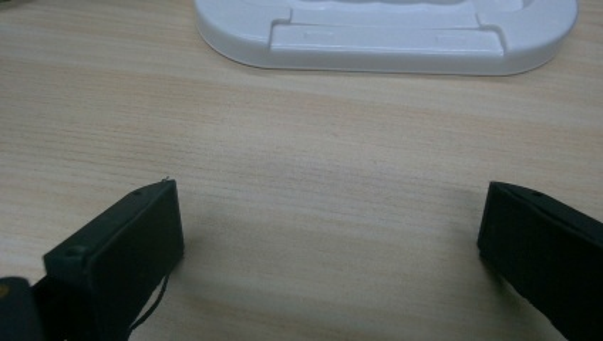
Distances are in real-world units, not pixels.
* **est. distance the spot at pixel x=164, y=175 to the spot at pixel x=507, y=220:** 0.104 meters
* **the spot at pixel x=532, y=46 camera depth:** 0.121 meters
* **more remote of the spot at pixel x=507, y=220 and the spot at pixel x=417, y=100:** the spot at pixel x=417, y=100
* **the spot at pixel x=585, y=220 camera depth:** 0.062 meters
* **camera range to the spot at pixel x=164, y=175:** 0.109 meters
